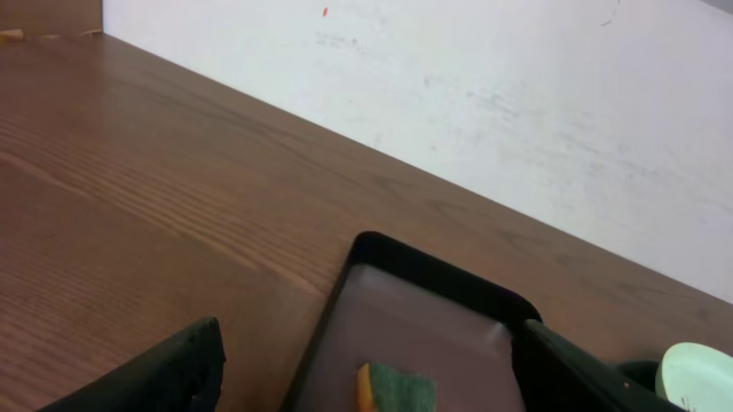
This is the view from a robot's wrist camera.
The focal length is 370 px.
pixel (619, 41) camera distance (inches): 18.8
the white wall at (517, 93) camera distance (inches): 20.7
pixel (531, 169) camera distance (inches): 23.0
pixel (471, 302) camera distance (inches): 14.6
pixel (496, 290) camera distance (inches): 14.1
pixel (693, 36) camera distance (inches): 18.4
